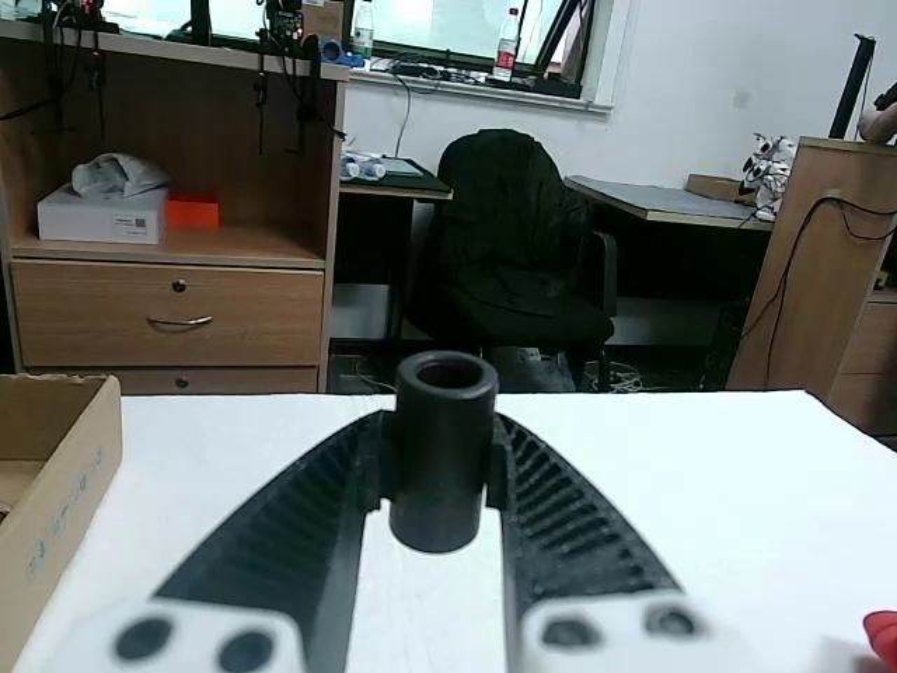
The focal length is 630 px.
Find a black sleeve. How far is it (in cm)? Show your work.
Position in the image: (444, 449)
Edge pixels: (440, 553), (448, 351)
Size in pixels = sqrt((448 - 440)^2 + (553 - 351)^2) = 202 px
Real size ≈ 4.2 cm
Distance = focal length * real size / size in pixels = 630 * 4.2 / 202 = 13.1 cm
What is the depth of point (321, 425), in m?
0.40
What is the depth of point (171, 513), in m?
0.30
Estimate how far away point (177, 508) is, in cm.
30.7
